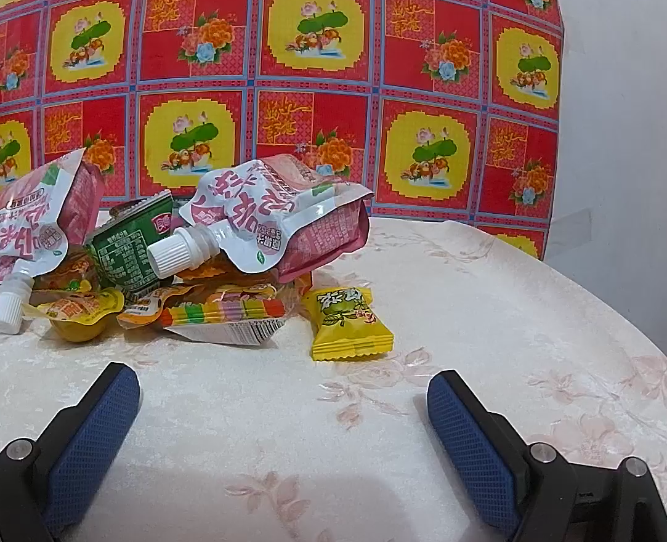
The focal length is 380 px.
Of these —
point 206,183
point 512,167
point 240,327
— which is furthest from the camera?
point 512,167

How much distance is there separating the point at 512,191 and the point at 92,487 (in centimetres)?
53.8

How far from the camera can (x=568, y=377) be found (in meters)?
0.133

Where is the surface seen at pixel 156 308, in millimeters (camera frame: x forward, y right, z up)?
(135, -69, -15)

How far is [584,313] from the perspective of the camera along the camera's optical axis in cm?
17.6

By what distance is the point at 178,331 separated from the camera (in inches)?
5.52

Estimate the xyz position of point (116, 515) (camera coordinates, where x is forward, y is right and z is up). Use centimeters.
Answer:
(6.3, -4.8, -5.8)

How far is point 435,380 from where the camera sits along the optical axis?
0.111 meters

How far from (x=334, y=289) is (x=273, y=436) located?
3.09 inches

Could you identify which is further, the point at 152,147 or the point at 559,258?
the point at 559,258

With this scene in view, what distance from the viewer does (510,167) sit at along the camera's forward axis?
464 mm

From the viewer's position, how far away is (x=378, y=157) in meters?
0.443

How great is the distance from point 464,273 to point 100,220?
36.2cm

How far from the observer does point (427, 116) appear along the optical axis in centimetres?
42.9

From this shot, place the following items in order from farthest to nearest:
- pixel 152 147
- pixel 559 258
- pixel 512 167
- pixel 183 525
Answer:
pixel 559 258 > pixel 512 167 > pixel 152 147 > pixel 183 525

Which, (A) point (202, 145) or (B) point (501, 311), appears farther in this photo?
(A) point (202, 145)

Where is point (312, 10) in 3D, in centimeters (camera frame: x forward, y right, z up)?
(37.0, -1.6, 30.7)

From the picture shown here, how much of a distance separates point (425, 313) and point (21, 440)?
0.582 feet

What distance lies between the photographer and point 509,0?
37.8 centimetres

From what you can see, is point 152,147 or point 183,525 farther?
point 152,147

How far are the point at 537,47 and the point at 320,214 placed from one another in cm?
48.1

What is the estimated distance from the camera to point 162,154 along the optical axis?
407 mm

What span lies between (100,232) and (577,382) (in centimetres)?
21.1
